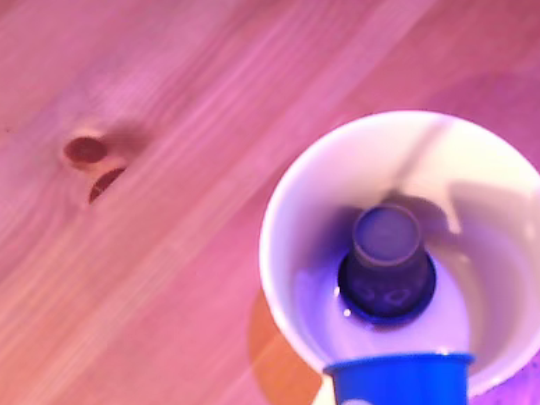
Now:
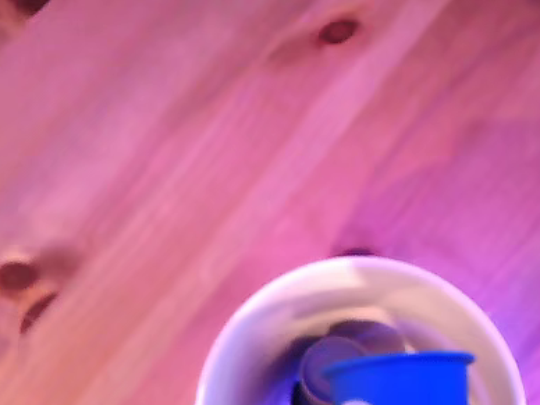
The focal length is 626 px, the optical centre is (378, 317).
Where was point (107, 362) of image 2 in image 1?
[168, 234]
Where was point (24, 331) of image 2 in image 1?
[92, 200]
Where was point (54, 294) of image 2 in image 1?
[122, 169]
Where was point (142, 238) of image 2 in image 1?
[206, 123]
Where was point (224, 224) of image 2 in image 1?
[283, 116]
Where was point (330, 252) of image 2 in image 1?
hidden
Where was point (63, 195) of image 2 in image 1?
[134, 79]
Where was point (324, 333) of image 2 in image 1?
[379, 202]
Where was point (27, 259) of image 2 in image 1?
[98, 135]
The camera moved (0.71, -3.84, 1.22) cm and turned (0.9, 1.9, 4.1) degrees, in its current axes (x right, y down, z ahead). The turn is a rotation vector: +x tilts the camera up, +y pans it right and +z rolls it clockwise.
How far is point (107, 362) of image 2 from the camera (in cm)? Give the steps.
Same point in image 1: (168, 234)
Lens distortion: small
With the camera's turn undone = (168, 234) rotated by (-0.9, -1.9, -4.1) degrees = (140, 259)
Shift in y = 259 - 362 = -103 px
Pixels from centre = 259 - 317 = -58 px
Depth = (focal length * move down - pixels from centre * move ahead) / shift = (626 * (-3.84) - (-58) * 1.22) / (-103) = (-2403.84 - (-70.76)) / (-103) = -2333.08 / (-103) = 22.7 cm
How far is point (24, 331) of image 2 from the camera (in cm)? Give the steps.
Same point in image 1: (92, 200)
Lens distortion: small
With the camera's turn undone = (92, 200) rotated by (-0.9, -1.9, -4.1) degrees = (60, 230)
Shift in y = 230 - 331 = -101 px
Pixels from centre = 230 - 317 = -87 px
Depth = (focal length * move down - pixels from centre * move ahead) / shift = (626 * (-3.84) - (-87) * 1.22) / (-101) = (-2403.84 - (-106.14)) / (-101) = -2297.7 / (-101) = 22.7 cm
